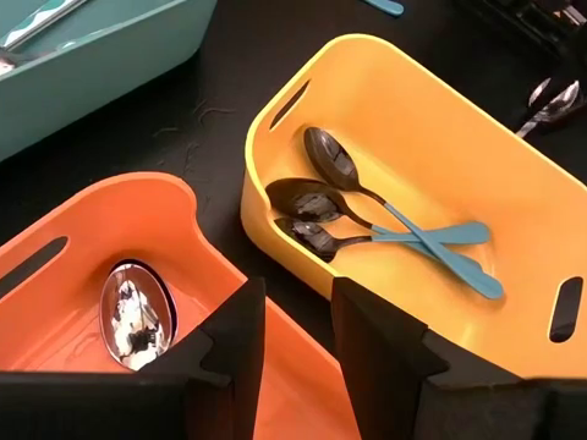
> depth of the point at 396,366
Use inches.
approximately 2.7 in
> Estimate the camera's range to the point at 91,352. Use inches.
approximately 7.6 in
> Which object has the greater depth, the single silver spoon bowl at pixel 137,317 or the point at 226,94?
the point at 226,94
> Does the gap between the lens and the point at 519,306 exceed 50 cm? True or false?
false
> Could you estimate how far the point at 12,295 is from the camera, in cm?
approximately 15.1 cm
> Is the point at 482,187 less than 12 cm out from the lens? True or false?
false
